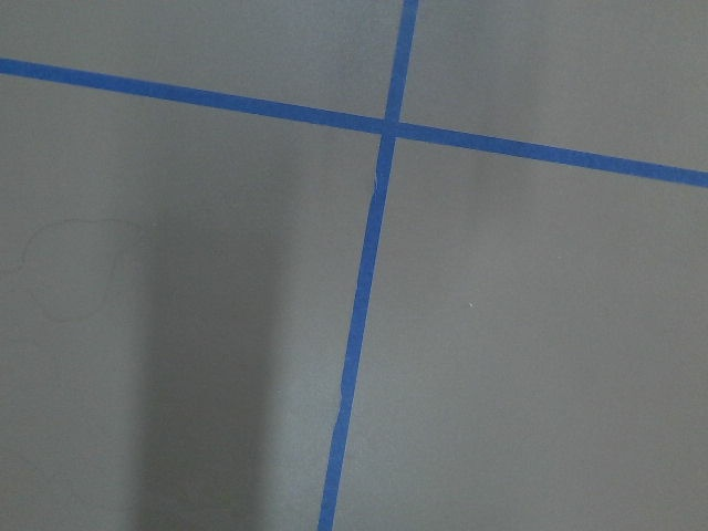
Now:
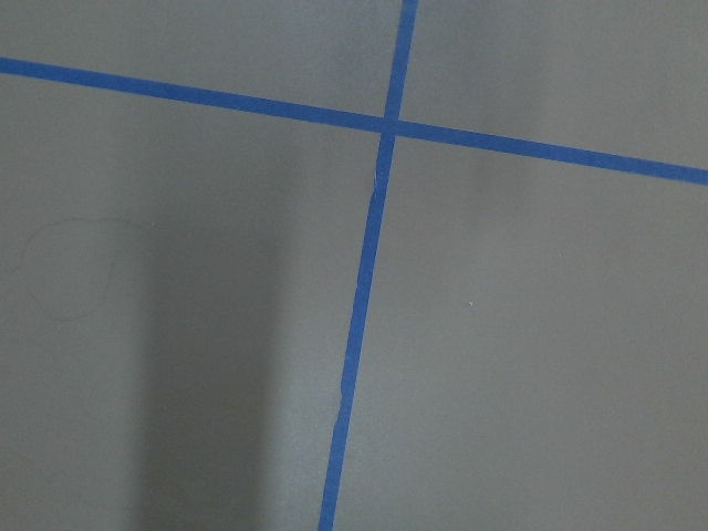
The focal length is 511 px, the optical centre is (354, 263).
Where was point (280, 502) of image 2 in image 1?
[280, 503]
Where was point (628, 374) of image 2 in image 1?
[627, 375]
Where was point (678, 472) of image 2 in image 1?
[677, 474]
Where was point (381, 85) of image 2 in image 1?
[381, 87]
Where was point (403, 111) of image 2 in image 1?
[403, 113]
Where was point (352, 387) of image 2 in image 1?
[352, 388]
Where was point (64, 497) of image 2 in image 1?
[64, 497]
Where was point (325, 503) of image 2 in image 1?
[325, 504]
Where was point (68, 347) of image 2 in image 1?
[68, 348]
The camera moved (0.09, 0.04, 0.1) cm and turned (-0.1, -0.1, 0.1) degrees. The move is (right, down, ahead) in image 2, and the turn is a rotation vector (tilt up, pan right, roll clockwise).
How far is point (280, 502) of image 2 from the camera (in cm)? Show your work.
Match in image 1: (280, 503)
Lens distortion: small
Without the rotation = (280, 503) rotated by (0.1, 0.1, -0.1) degrees = (281, 502)
Shift in x = 281 - 280 = 1 px, too small to triangulate
Depth by eye: about 35.4 cm
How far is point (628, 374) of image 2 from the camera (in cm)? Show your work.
Match in image 1: (627, 375)
Lens distortion: small
Without the rotation = (627, 375) rotated by (0.1, 0.1, -0.1) degrees = (628, 374)
Shift in x = 628 - 628 = 0 px, too small to triangulate
Depth by eye: about 35.4 cm
